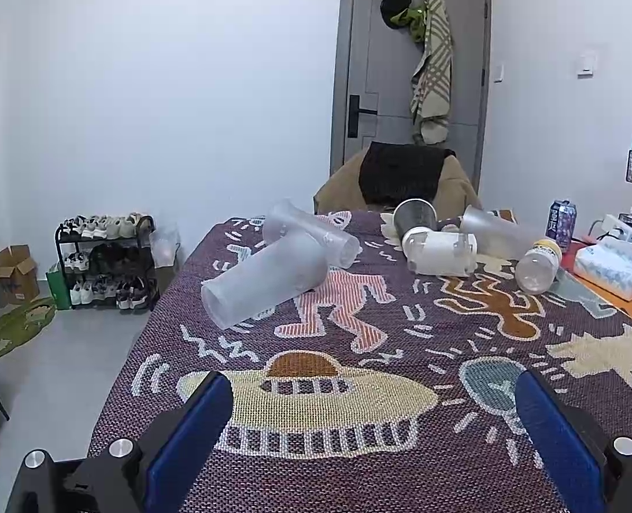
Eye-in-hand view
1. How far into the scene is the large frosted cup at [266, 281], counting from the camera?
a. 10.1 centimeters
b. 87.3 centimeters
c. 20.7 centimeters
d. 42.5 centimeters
d
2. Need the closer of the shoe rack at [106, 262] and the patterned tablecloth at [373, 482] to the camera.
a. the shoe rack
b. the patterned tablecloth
b
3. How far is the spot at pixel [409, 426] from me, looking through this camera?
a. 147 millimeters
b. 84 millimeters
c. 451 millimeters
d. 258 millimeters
d
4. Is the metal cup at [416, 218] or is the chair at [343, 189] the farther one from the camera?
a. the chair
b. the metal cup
a
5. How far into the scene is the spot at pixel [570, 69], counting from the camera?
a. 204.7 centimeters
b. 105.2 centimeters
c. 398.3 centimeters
b
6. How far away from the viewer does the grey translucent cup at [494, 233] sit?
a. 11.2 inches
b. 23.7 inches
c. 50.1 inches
b
